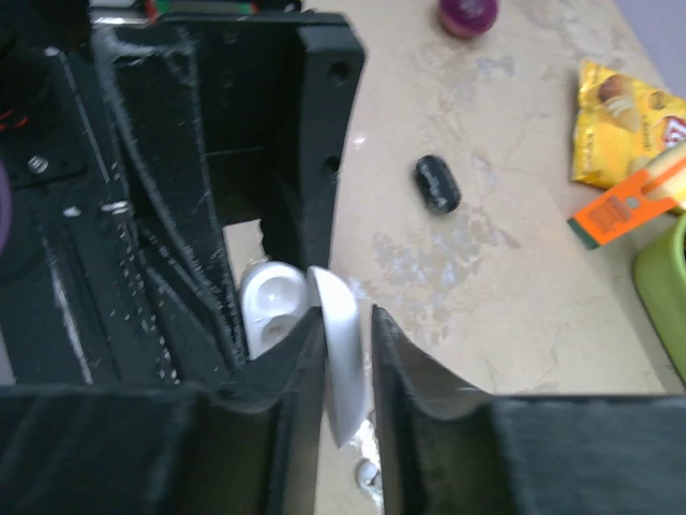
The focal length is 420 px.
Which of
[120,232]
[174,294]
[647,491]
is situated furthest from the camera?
[120,232]

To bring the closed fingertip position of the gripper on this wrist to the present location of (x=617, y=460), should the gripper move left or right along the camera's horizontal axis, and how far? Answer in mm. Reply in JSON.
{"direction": "right", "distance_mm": 21}

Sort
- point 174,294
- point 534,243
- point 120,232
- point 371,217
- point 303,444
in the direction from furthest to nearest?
point 534,243 → point 371,217 → point 120,232 → point 174,294 → point 303,444

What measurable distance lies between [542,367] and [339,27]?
41.6 cm

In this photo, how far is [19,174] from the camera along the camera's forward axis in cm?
36.5

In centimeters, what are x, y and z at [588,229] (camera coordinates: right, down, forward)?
(27.2, -4.0, 47.9)

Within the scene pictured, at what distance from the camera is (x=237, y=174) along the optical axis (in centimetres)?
16.8

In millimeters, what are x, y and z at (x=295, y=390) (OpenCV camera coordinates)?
(-11, 25, 84)

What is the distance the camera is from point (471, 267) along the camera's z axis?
453 millimetres

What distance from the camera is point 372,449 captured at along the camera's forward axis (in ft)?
1.252

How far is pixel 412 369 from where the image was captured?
8.8 centimetres

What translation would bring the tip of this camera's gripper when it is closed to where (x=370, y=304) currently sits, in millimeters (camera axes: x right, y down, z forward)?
(20, 22, 268)

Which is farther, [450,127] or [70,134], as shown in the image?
[450,127]

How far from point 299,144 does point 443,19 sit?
1.571 ft

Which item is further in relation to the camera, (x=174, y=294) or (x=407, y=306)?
(x=407, y=306)

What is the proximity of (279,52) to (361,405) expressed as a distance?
117 millimetres

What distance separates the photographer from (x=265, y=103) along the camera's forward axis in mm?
145

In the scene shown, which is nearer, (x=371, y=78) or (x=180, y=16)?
(x=180, y=16)

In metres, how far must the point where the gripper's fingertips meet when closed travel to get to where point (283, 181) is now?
0.054

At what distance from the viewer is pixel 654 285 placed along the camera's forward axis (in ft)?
1.512

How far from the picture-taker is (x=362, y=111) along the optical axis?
0.474 m

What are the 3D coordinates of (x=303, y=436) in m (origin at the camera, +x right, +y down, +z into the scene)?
(-0.011, 0.041, 0.101)

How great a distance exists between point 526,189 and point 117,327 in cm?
45.4

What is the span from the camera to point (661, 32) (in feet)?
1.949

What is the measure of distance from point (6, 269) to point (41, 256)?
2.6 cm

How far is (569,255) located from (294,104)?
447mm

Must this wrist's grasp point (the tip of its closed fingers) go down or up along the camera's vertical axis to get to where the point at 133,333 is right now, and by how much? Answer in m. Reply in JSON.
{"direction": "down", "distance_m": 0.041}
